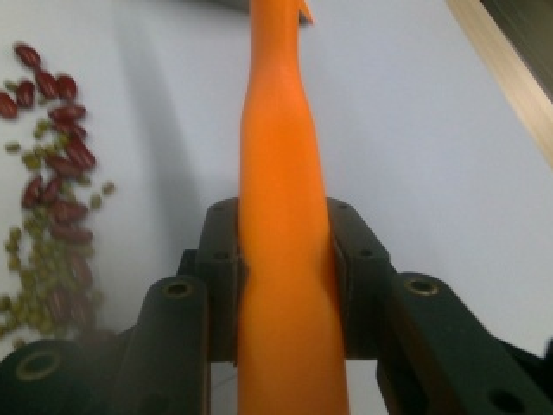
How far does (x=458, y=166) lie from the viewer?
9.73 inches

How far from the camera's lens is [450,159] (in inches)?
9.74

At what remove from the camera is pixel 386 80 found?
0.265 m

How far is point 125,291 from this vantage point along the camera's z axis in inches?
5.55

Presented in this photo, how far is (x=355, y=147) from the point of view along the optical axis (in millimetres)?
223

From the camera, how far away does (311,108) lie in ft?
0.740

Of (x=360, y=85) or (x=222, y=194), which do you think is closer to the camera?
(x=222, y=194)

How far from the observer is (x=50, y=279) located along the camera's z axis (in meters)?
0.132

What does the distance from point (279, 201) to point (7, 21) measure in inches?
7.66

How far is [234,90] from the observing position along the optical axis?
0.690 feet

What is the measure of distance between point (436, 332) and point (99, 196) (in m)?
0.140

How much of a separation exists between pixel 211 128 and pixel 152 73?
0.045 metres

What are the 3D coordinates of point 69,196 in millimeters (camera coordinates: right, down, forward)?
(-86, -5, 149)

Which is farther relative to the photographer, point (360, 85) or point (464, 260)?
point (360, 85)

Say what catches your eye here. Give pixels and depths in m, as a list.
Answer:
- small brush [286,234]: 0.072 m

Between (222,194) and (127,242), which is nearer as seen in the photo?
(127,242)

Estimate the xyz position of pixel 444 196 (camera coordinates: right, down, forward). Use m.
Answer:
(0.098, -0.007, 0.229)

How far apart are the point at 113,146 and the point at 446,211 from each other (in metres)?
0.184
